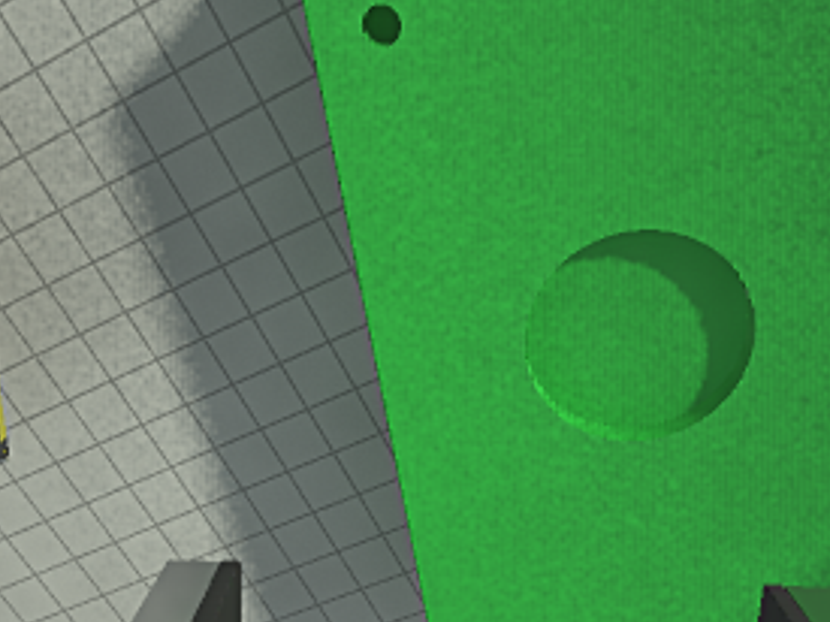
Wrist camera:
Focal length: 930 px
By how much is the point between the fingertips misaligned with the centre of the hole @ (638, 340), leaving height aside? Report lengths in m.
0.028
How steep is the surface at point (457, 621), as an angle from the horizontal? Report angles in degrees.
0
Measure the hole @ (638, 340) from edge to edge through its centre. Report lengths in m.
0.043
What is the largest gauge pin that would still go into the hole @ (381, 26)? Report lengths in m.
0.007
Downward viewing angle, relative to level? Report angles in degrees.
69
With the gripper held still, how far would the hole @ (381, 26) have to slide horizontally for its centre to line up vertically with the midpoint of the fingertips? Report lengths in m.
0.067
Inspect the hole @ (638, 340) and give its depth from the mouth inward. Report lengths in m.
0.006
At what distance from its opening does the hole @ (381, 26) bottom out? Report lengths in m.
0.006
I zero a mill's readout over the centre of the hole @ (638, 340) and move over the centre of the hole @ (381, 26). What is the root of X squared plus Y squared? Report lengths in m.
0.073
